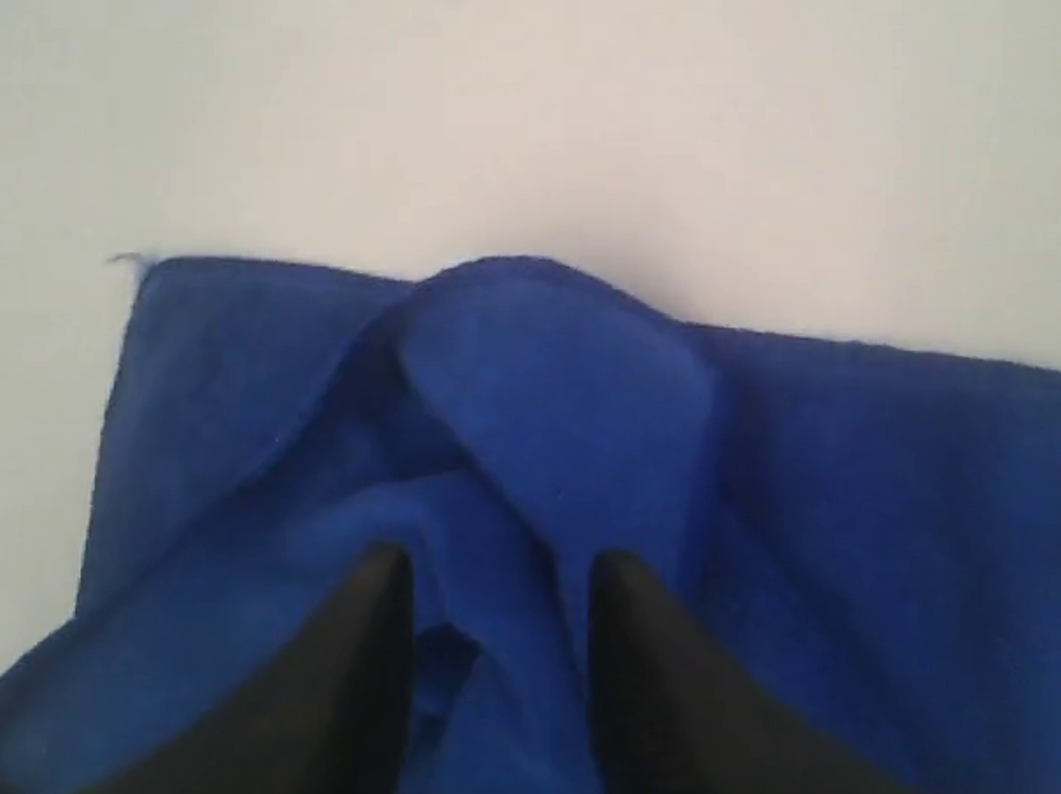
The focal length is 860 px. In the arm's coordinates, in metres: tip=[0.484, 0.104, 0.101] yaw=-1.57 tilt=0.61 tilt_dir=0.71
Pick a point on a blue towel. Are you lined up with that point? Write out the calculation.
Blue towel: at (844, 503)
Spot straight below the gripper: (646, 558)
Offset right in the image ≈ 0.042 m
Offset up in the image ≈ 0.014 m
Image right, in the arm's axes = (cos(yaw), sin(yaw)) = (cos(-1.57), sin(-1.57)) = (0.001, -1.000)
Image up, in the arm's axes = (-sin(yaw), cos(yaw)) = (1.000, 0.001)
Move = offset right × image right + offset up × image up = 0.042 × (0.001, -1.000) + 0.014 × (1.000, 0.001) = (0.014, -0.042) m
New position = tip + move = (0.484, 0.104) + (0.014, -0.042) = (0.498, 0.062) m
Length of the move = √(0.014² + (-0.042)²) = 0.044 m
Lined up (within 0.02 m)? 0.044 ≥ 0.02, so no
